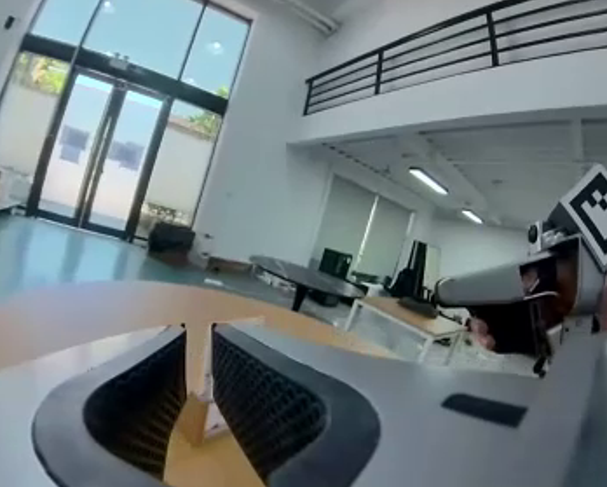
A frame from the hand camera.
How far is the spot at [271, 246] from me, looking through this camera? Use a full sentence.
From the lens, the spot at [271, 246] is about 4.59m away.

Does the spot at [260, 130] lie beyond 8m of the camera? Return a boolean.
false

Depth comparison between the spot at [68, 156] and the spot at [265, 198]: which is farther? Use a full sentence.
Of the spot at [68, 156] and the spot at [265, 198], the one with the larger depth is the spot at [265, 198].

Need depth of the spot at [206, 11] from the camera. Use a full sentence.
The range from the camera to the spot at [206, 11] is 3.17m.

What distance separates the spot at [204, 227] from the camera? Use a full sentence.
Measured from the camera, the spot at [204, 227] is 3.78m away.

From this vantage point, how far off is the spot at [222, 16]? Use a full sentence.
The image puts the spot at [222, 16] at a depth of 3.36m.

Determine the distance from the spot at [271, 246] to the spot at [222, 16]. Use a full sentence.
From the spot at [271, 246] to the spot at [222, 16] it is 4.11m.

